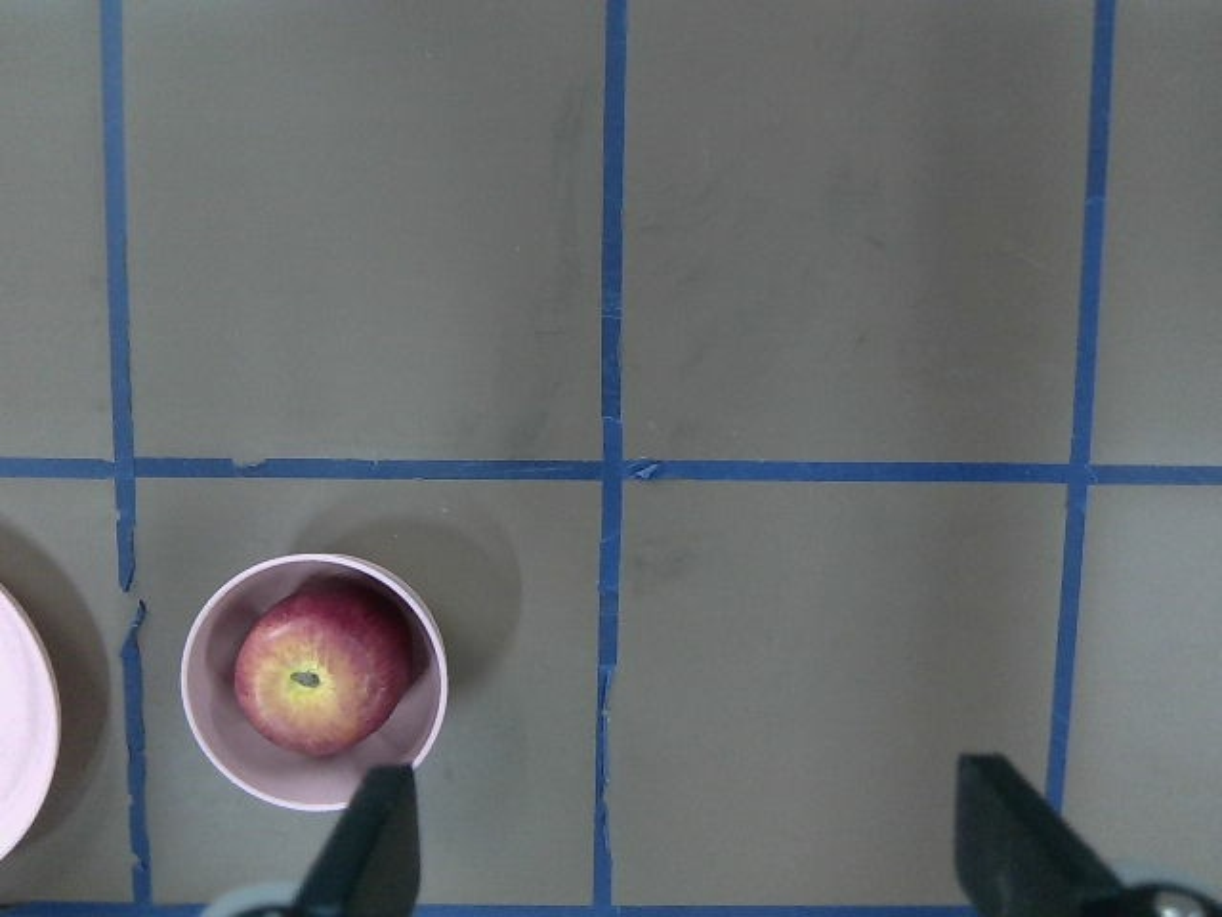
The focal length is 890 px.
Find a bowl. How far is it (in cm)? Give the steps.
Location: (287, 778)
Endpoints: (315, 554), (315, 810)
Span in the image = 810 - 554 = 256 px
True span ~ 11.7 cm
Depth = focal length * true span / span in the image = 890 * 11.7 / 256 = 40.7 cm
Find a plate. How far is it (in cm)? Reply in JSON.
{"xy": [27, 682], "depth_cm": 44.8}
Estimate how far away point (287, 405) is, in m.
0.440
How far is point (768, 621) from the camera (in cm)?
45.4
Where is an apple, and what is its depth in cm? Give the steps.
Location: (325, 660)
Endpoints: (268, 609), (382, 723)
Span in the image = sqrt((382 - 268)**2 + (723 - 609)**2) = 161 px
True span ~ 7.1 cm
Depth = focal length * true span / span in the image = 890 * 7.1 / 161 = 39.2 cm
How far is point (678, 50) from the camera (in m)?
0.423
